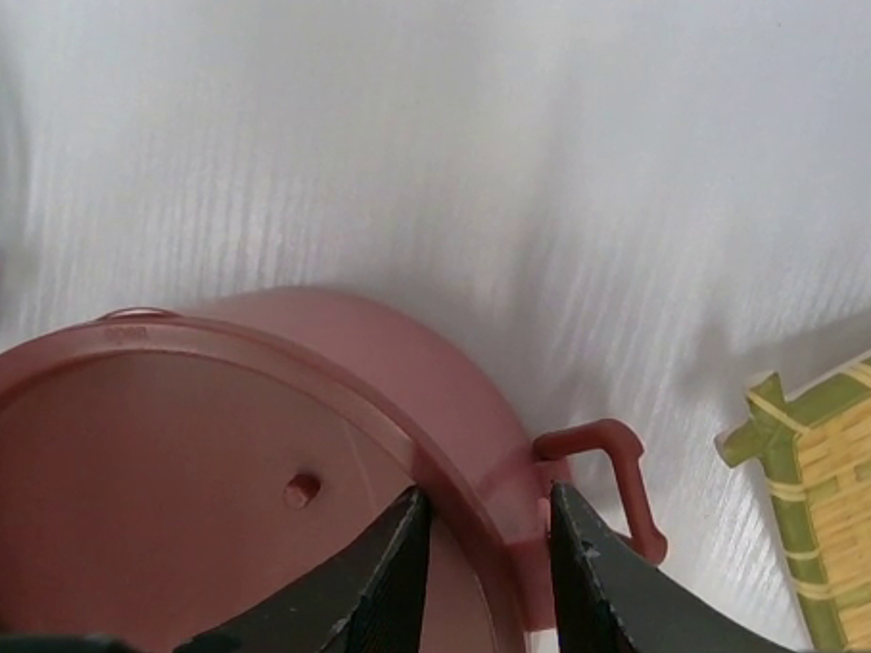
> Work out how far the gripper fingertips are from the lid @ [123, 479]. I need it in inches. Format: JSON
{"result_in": 3.1}
